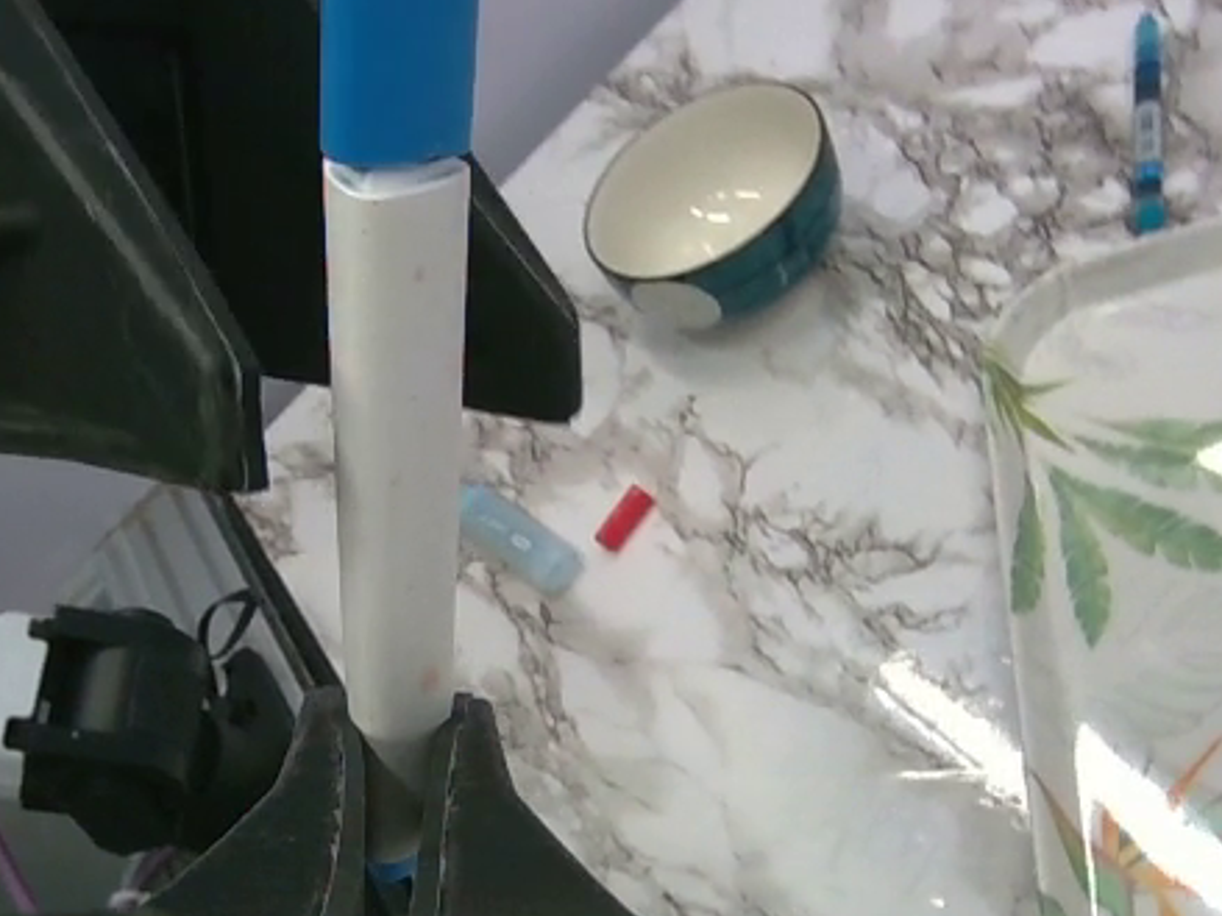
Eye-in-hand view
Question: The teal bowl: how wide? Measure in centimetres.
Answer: 11

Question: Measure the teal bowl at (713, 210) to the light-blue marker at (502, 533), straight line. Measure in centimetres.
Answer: 18

